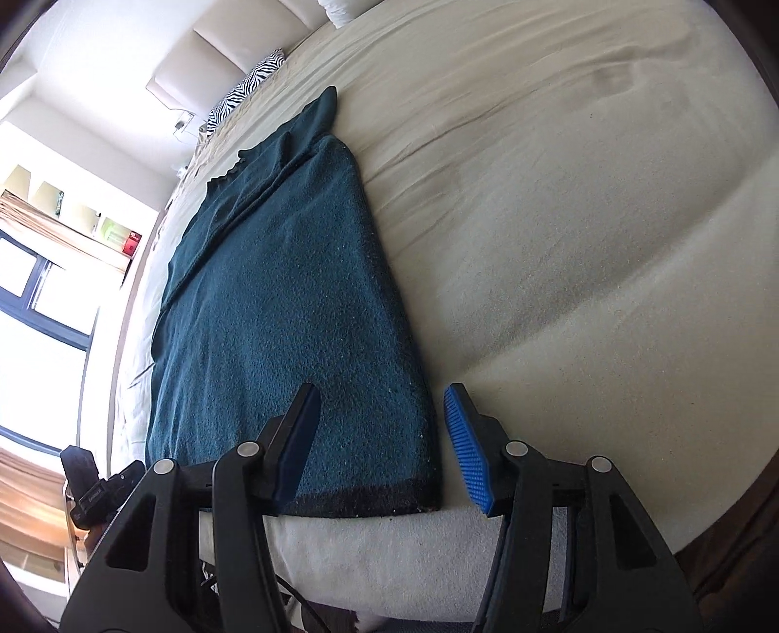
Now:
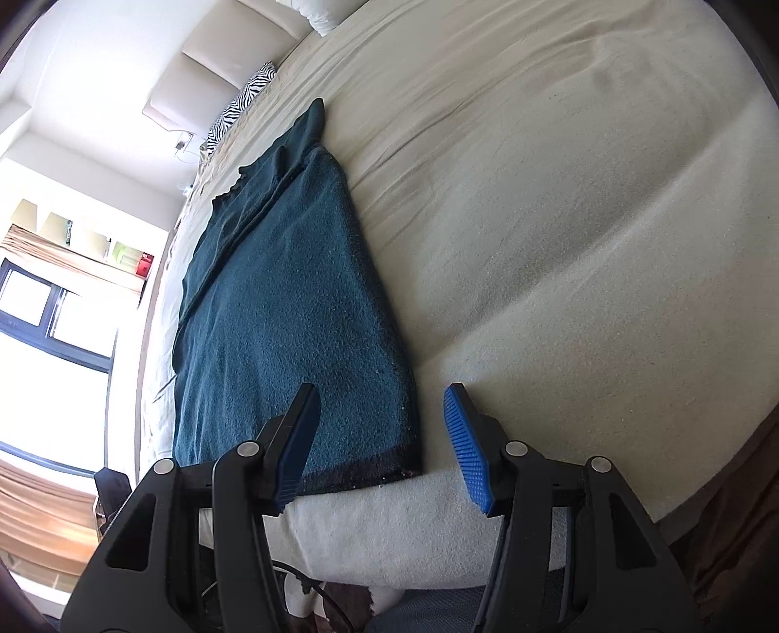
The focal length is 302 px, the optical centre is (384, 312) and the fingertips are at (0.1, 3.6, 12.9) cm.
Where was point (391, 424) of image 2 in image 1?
[406, 452]
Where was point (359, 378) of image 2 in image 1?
[366, 394]
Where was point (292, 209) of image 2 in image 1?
[295, 198]
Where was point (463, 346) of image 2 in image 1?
[490, 369]
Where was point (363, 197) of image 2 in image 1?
[379, 193]
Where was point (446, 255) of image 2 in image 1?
[476, 267]
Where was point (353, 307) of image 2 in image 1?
[363, 314]
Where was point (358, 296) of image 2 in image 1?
[370, 302]
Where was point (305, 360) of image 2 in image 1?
[301, 367]
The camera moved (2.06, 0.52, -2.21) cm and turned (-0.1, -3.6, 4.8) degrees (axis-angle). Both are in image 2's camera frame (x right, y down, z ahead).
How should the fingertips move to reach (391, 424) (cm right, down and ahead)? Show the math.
Same point in image 1: (406, 452)
Lens distortion: small
With the camera's turn undone = (406, 452) rotated by (0.1, 3.6, -4.8) degrees = (437, 449)
Parallax in x = 437 - 391 = 46 px
Pixels from centre = 437 - 384 = 53 px
Depth = (focal length · move right - pixels from centre · move ahead) / parallax = (302 · 2.06 - 53 · (-2.21)) / 46 = (622.12 - (-117.13)) / 46 = 739.25 / 46 = 16.1 cm
Right of the camera ≈ 0.4 cm
Down from the camera ≈ 6.3 cm
From the fingertips = (right, down, depth) - fingertips = (0.4, 6.3, 16.1) - (0.1, 3.6, 12.9) = (0.3, 2.7, 3.2) cm
Between the fingers? no
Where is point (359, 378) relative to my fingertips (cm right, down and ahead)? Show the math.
Same point in image 1: (366, 394)
Lens distortion: small
With the camera's turn undone = (366, 394) rotated by (0.1, 3.6, -4.8) degrees = (392, 394)
Parallax in x = 392 - 359 = 33 px
Pixels from centre = 392 - 384 = 8 px
Depth = (focal length · move right - pixels from centre · move ahead) / parallax = (302 · 2.06 - 8 · (-2.21)) / 33 = (622.12 - (-17.68)) / 33 = 639.8 / 33 = 19.4 cm
Right of the camera = (x - centre x) · depth / focal length = (359 - 384) · 19.4 / 302 = -1.6 cm
Down from the camera = (y - centre y) · depth / focal length = (378 - 312) · 19.4 / 302 = 4.2 cm
From the fingertips = (right, down, depth) - fingertips = (-1.6, 4.2, 19.4) - (0.1, 3.6, 12.9) = (-1.7, 0.6, 6.5) cm
Between the fingers? no
